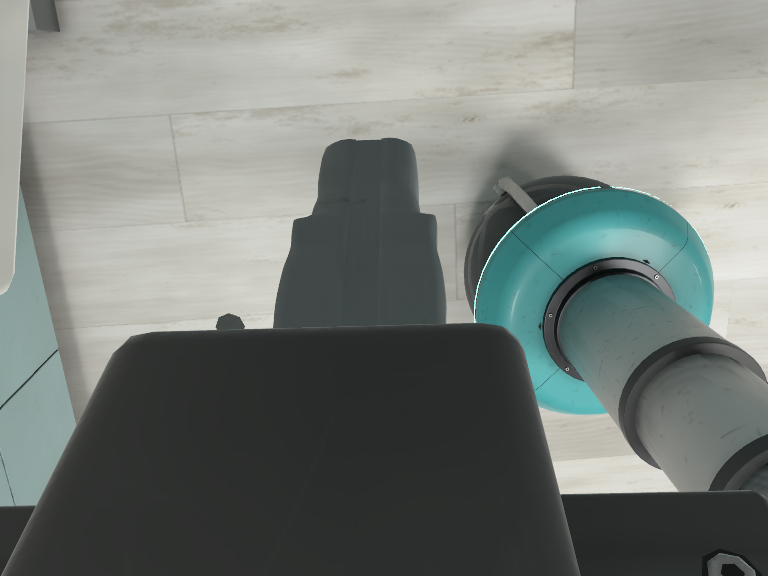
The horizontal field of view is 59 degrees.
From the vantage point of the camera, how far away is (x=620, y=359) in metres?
0.77

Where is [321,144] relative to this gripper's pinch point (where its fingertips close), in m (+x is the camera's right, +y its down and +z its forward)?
(-0.113, -0.239, 1.099)

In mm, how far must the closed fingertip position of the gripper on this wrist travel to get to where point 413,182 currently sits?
25

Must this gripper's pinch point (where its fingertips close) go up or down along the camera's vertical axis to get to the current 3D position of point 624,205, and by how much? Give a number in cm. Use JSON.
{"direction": "up", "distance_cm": 8.6}

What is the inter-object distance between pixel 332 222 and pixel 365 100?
116.5 centimetres

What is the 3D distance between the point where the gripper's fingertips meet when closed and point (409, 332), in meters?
0.12

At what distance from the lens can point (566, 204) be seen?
96.0 cm

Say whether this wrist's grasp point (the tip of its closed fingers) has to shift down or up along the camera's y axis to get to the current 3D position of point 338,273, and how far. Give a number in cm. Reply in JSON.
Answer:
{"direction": "down", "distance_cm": 2.6}

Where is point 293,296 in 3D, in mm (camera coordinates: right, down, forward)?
(-15, 1, 109)

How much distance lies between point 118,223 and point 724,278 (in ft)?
3.99

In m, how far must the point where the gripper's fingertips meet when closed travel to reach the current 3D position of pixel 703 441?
0.55

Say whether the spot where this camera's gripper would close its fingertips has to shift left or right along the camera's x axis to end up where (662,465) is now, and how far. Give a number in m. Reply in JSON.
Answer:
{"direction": "right", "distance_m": 0.281}

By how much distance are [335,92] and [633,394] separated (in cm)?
78.2

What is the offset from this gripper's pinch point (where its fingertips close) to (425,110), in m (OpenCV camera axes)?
(0.080, -0.300, 1.090)

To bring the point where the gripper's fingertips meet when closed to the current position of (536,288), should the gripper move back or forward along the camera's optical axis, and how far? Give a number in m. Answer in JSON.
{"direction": "forward", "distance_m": 0.791}

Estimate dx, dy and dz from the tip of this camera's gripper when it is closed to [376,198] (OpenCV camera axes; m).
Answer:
(0.002, 0.011, -0.030)

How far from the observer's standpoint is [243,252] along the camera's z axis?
4.345 ft

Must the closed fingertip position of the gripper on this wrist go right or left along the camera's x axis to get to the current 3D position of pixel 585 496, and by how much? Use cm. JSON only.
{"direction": "right", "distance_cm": 2.2}

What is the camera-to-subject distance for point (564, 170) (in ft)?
4.29

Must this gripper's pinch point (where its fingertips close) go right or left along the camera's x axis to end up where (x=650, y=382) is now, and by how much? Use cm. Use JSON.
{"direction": "right", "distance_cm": 28.4}
